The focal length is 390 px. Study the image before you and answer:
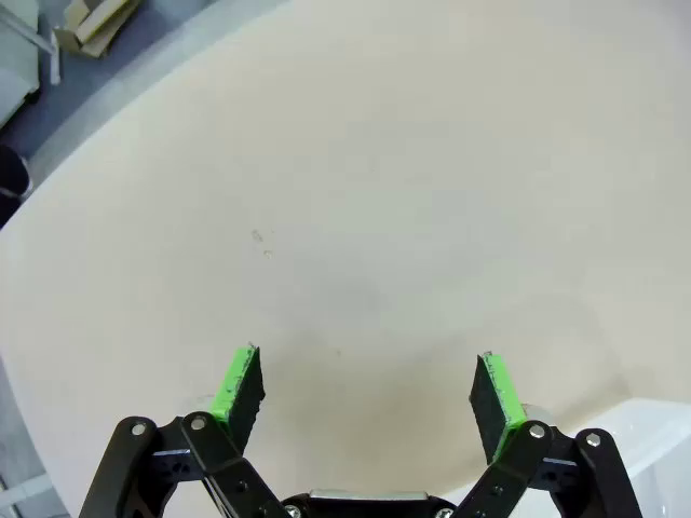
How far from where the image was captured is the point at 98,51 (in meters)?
1.24

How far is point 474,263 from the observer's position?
231mm

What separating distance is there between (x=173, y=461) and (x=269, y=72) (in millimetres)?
265

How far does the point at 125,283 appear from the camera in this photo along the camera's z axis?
267 mm

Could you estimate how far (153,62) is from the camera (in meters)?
1.25

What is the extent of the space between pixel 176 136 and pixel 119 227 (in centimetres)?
8.5

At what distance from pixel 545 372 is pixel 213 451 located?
0.685 feet

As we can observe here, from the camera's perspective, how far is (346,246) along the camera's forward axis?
0.24 metres

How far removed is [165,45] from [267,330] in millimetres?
1486

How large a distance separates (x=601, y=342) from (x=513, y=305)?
0.229 feet

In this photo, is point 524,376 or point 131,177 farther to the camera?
point 131,177

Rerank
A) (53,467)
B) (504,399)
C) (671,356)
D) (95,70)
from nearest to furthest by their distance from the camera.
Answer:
(504,399), (671,356), (53,467), (95,70)

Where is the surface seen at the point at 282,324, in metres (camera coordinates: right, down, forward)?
(-0.040, 0.038, 0.246)

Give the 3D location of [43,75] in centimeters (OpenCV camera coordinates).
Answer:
(-151.1, -95.0, 136.5)

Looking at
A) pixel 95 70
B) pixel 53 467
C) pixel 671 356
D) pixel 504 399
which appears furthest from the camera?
pixel 95 70

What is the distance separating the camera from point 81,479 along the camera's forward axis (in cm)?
26.0

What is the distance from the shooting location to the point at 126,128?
0.28m

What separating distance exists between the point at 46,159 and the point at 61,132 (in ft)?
0.43

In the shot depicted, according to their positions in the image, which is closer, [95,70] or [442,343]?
[442,343]

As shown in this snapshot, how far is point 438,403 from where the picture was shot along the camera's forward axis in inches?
8.92

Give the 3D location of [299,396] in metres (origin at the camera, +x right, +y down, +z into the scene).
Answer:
(-0.029, 0.084, 0.239)

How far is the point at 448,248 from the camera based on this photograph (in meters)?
0.23
